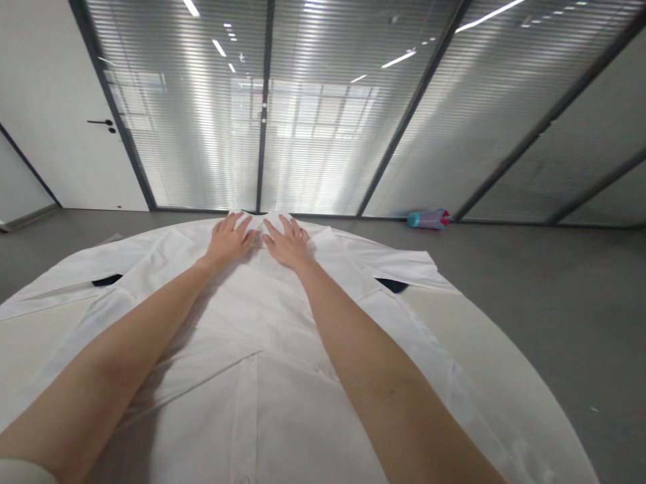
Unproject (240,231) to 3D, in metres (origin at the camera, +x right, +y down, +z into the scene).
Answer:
(-0.167, -0.028, 0.417)

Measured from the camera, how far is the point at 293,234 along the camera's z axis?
470mm

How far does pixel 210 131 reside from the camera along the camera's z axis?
295.9cm

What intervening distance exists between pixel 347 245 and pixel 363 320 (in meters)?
0.253

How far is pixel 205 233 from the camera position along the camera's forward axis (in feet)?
1.603

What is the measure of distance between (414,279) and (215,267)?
1.316 feet

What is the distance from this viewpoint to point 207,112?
9.165ft

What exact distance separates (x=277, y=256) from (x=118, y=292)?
0.293 metres

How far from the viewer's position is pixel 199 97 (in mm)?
2562

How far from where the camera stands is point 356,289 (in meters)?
0.421

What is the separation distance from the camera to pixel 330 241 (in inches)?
21.16

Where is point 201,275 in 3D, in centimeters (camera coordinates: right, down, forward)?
(-19.5, 7.5, 31.3)

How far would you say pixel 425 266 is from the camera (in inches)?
21.66

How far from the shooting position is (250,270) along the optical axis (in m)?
0.407

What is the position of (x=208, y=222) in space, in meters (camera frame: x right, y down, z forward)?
(-0.312, -0.072, 0.536)
